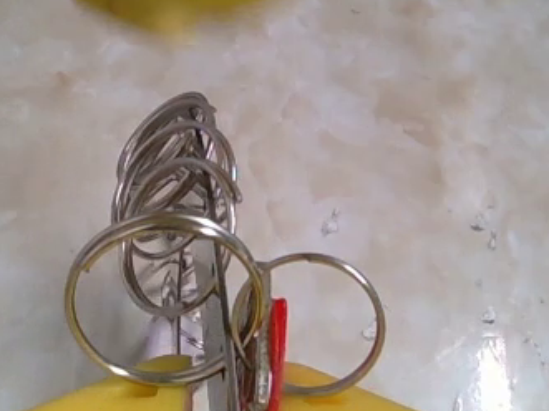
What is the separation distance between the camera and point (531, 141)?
35.5 cm

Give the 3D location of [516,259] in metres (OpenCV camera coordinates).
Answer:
(0.111, 0.024, 0.313)

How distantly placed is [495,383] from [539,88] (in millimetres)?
183

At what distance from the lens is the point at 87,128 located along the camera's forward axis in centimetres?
31.2

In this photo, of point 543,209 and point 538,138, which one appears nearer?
point 543,209

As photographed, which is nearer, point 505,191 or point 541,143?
point 505,191

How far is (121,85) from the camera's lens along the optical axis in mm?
330

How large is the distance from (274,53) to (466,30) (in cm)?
12.4

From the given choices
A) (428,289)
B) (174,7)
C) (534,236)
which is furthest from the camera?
(534,236)

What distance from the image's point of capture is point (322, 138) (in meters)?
0.33

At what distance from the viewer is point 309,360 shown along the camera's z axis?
0.885ft

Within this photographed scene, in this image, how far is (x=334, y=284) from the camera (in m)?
0.29

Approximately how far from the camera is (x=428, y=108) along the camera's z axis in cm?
35.6

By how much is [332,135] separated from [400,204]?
49 millimetres

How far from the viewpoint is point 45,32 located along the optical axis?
0.34 metres

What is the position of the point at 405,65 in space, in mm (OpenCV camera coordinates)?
(74, -80, 372)

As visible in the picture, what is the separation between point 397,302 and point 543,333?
0.06 meters
